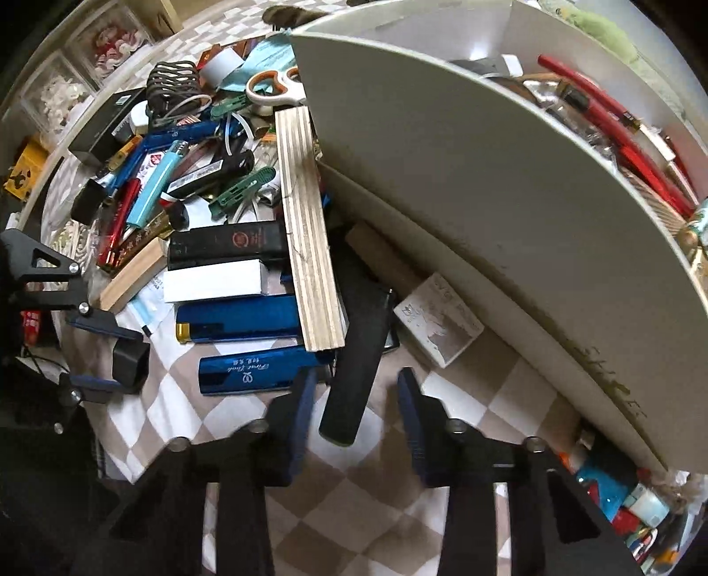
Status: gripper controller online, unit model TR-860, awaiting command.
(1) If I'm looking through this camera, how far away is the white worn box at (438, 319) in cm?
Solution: Approx. 13 cm.
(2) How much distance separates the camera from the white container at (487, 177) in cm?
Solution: Approx. 7 cm.
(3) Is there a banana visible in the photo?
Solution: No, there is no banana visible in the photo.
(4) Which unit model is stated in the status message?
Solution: The stated unit model is TR-860.
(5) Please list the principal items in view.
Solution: Checkered cloth, large open box, scissors, wooden strip, black bar, blue objects, small white boxes, gripper
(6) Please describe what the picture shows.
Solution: A black gripper is positioned above a checkered cloth on which many small items, including scissors, wooden pieces and blue and black objects, lie beside a large open white box.
